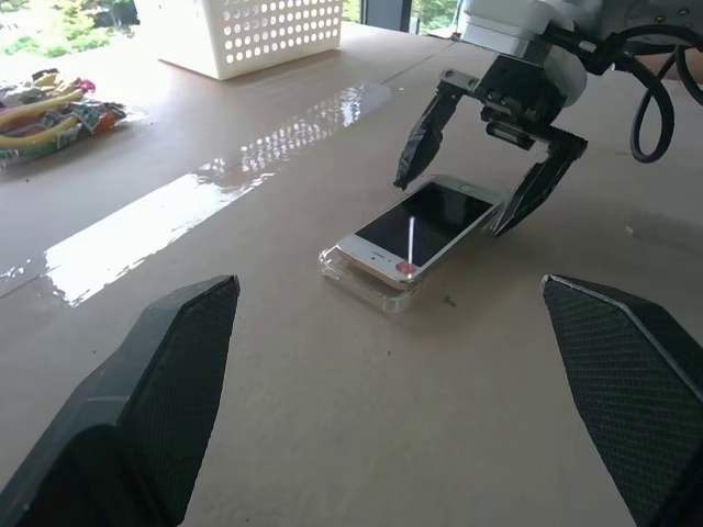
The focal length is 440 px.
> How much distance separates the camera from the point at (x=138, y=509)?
61 millimetres
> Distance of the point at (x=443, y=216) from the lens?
286 millimetres
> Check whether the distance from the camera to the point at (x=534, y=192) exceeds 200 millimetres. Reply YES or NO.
YES
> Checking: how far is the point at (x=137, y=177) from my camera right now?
334 millimetres
